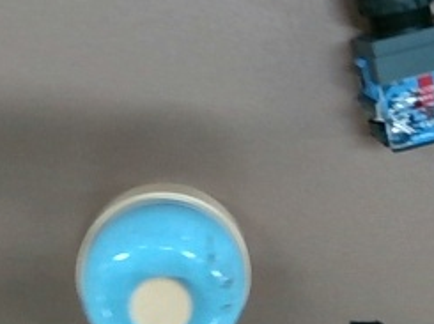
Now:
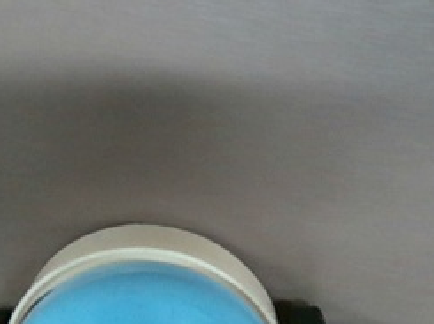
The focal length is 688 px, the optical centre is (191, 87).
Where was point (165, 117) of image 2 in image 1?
[149, 109]
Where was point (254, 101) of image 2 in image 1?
[200, 101]
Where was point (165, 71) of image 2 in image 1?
[149, 83]
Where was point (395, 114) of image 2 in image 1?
[281, 109]
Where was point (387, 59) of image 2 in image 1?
[276, 77]
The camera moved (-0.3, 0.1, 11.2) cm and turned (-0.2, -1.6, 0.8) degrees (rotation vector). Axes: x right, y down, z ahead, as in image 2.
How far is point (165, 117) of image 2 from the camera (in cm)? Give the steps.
Match in image 1: (149, 109)
Lens distortion: small
With the camera's turn undone = (149, 109) rotated by (0.2, 1.6, -0.8) degrees = (169, 107)
Parallax in y = 107 - 117 = -10 px
Pixels from centre = 107 - 87 = 20 px
Depth = (focal length * move down - pixels from centre * move ahead) / parallax = (688 * 0.1 - 20 * 11.2) / (-10) = (68.8 - 224) / (-10) = -155.2 / (-10) = 15.5 cm
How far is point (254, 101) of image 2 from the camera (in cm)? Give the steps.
Match in image 1: (200, 101)
Lens distortion: small
With the camera's turn undone = (200, 101) rotated by (0.2, 1.6, -0.8) degrees = (219, 98)
Parallax in x = 219 - 254 = -35 px
Pixels from centre = 219 - 191 = 28 px
Depth = (focal length * move right - pixels from centre * move ahead) / parallax = (688 * (-0.3) - 28 * 11.2) / (-35) = (-206.4 - 313.6) / (-35) = -520 / (-35) = 14.9 cm
